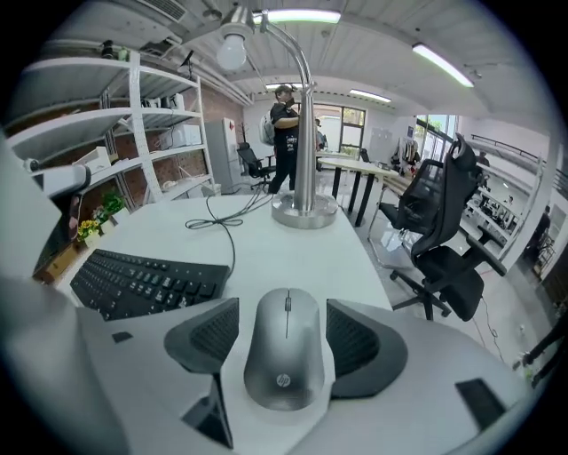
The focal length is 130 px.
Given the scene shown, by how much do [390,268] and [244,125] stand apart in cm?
526.2

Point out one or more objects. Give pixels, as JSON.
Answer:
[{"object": "keyboard", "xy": [146, 283]}, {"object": "mouse", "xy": [285, 351]}]

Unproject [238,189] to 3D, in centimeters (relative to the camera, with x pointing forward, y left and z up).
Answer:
(273.4, 95.5, 94.8)

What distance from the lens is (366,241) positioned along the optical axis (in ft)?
4.411

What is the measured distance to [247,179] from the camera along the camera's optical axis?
3394mm

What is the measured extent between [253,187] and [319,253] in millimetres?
2881

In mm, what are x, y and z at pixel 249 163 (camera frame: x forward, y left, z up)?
(2435, 648, 1399)

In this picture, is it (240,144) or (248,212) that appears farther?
(240,144)

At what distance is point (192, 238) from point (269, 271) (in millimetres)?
177

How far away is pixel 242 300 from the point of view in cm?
14.5

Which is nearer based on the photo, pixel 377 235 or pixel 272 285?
pixel 272 285

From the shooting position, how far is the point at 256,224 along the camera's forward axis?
0.270 metres

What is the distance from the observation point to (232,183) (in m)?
2.509

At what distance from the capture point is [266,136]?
1425 mm

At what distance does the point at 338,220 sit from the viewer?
0.900 feet

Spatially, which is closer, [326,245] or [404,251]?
[326,245]

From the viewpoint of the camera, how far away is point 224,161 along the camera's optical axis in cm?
222.8

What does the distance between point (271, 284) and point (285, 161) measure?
1646 mm
